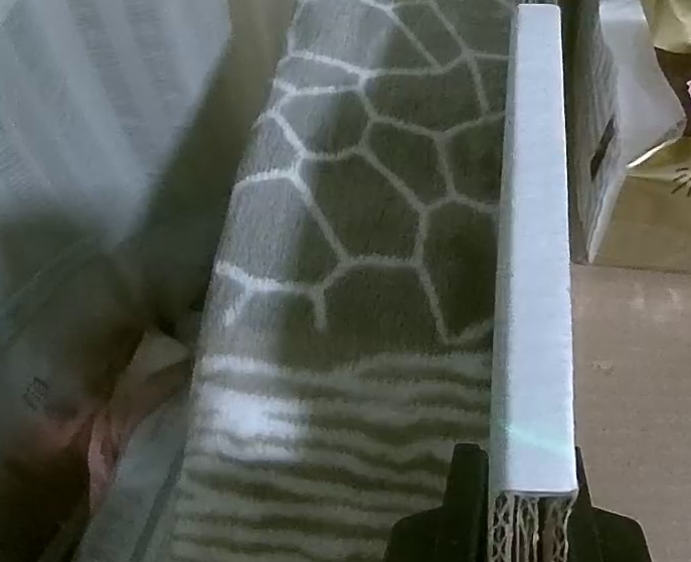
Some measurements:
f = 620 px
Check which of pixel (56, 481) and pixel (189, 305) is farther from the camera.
I think pixel (189, 305).
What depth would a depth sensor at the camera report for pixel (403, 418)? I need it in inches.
Roughly 5.4 in from the viewpoint.
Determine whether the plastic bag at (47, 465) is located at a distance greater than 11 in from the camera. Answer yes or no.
Yes
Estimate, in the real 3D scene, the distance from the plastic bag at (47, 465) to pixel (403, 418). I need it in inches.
approx 15.1 in
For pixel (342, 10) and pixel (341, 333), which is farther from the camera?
Pixel (342, 10) lies farther out.
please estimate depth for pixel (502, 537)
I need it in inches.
Roughly 2.8 in from the viewpoint.
